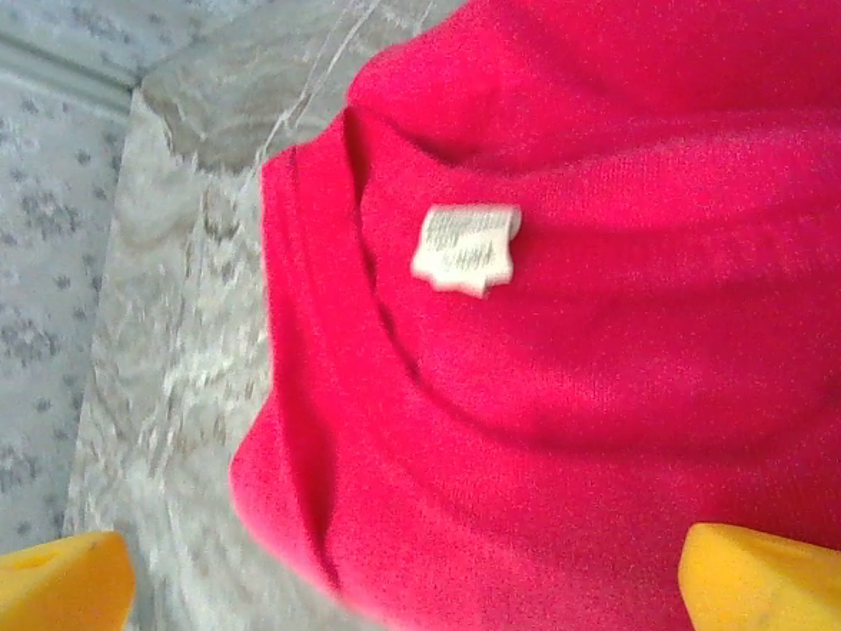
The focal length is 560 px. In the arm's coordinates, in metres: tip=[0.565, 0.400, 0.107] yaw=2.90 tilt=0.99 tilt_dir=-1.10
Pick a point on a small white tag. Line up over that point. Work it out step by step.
Small white tag: at (466, 246)
Where the gripper would land: (517, 539)
Error right in the image ≈ -0.003 m
Error up in the image ≈ 0.064 m
Image right, in the arm's axes = (cos(yaw), sin(yaw)) = (cos(2.90), sin(2.90)) = (-0.971, 0.239)
Image up, in the arm's axes = (-sin(yaw), cos(yaw)) = (-0.239, -0.971)
Move = error right · image right + error up · image up = -0.003 · (-0.971, 0.239) + 0.064 · (-0.239, -0.971) = (-0.012, -0.063) m
Goal = tip + move = (0.565, 0.400) + (-0.012, -0.063) = (0.553, 0.337) m
Length of the move = √((-0.012)² + (-0.063)²) = 0.064 m
Lined up already (within 0.02 m)? 0.064 ≥ 0.02, so no
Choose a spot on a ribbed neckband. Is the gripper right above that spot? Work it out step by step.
Ribbed neckband: at (316, 286)
Where the gripper would land: (517, 539)
Error right in the image ≈ -0.069 m
Error up in the image ≈ 0.074 m
Image right, in the arm's axes = (cos(yaw), sin(yaw)) = (cos(2.90), sin(2.90)) = (-0.971, 0.239)
Image up, in the arm's axes = (-sin(yaw), cos(yaw)) = (-0.239, -0.971)
Move = error right · image right + error up · image up = -0.069 · (-0.971, 0.239) + 0.074 · (-0.239, -0.971) = (0.049, -0.088) m
Goal = tip + move = (0.565, 0.400) + (0.049, -0.088) = (0.614, 0.312) m
Length of the move = √(0.049² + (-0.088)²) = 0.101 m
Lined up (within 0.02 m)? 0.101 ≥ 0.02, so no
